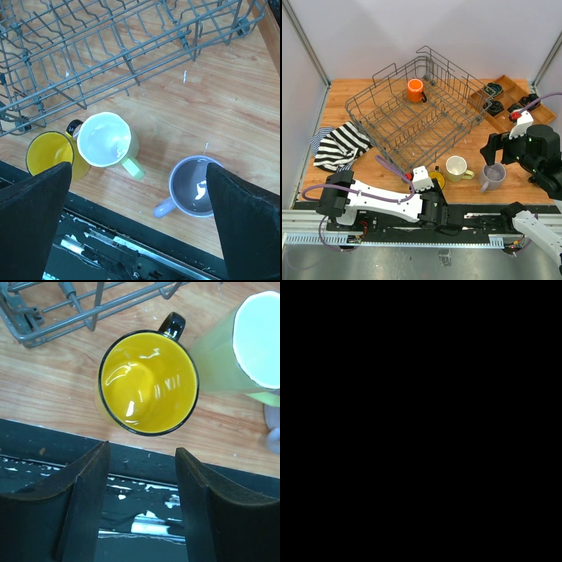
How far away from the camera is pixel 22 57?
0.472 m

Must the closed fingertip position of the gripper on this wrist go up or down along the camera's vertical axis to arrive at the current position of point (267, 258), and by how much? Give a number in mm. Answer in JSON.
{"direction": "down", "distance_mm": 21}

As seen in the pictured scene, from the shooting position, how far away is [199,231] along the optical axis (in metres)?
0.401

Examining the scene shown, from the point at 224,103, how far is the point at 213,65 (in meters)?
0.080

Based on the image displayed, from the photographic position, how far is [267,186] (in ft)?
1.274

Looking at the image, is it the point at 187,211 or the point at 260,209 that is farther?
the point at 187,211

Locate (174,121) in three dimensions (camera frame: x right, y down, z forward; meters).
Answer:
(0.066, -0.035, 0.437)

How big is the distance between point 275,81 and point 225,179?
386 millimetres

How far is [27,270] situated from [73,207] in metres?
0.394

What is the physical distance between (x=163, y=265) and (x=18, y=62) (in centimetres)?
48.5

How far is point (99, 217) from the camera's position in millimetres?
459

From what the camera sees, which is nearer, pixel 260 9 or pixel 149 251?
pixel 260 9

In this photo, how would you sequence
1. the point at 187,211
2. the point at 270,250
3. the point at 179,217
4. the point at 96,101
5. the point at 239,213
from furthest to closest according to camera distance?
the point at 96,101 → the point at 179,217 → the point at 187,211 → the point at 239,213 → the point at 270,250

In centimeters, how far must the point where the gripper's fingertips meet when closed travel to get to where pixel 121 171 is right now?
29.8

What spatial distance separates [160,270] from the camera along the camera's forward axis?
1.301 ft

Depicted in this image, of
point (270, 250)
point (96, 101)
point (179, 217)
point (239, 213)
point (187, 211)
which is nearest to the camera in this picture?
point (270, 250)

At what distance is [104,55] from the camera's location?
18.84 inches

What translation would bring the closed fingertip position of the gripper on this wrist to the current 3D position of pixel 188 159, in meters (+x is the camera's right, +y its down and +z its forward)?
(0.075, 0.012, 0.192)

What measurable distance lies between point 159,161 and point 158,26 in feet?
0.914

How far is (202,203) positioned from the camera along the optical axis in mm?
398

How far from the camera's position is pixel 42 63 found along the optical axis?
499 mm

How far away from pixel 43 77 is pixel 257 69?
44.0 centimetres

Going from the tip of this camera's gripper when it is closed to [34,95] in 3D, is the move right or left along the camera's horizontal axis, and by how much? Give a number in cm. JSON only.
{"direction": "left", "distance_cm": 14.1}

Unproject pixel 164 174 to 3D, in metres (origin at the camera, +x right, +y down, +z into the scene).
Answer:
(0.047, 0.065, 0.426)

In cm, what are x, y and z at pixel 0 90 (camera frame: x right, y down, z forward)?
(-31.7, -11.3, 52.0)

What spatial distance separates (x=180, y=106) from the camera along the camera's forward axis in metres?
0.439
